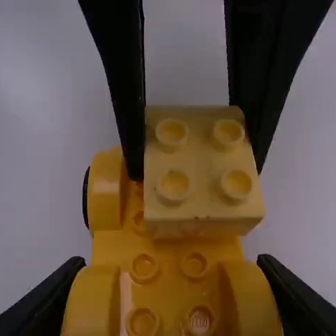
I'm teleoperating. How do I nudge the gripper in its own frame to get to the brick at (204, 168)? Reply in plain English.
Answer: Go 0.8 centimetres right, 4.0 centimetres up and 0.1 centimetres back.
